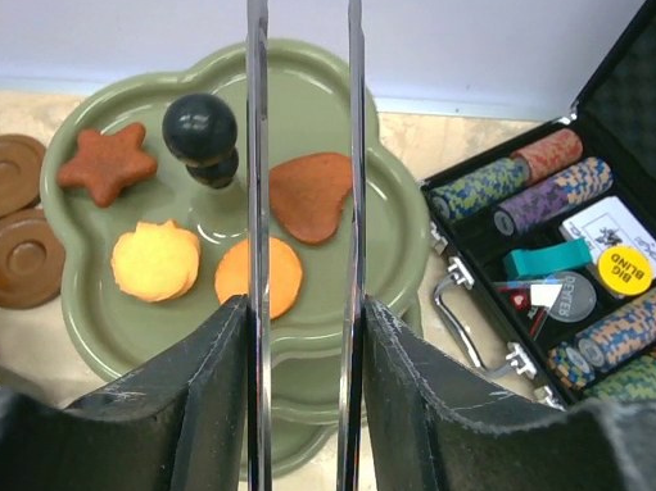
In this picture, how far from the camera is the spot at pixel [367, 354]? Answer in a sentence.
The distance between the lens and the spot at pixel [367, 354] is 13.1 centimetres.
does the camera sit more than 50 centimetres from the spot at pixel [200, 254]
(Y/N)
N.
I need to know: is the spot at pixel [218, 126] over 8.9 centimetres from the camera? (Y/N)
Y.
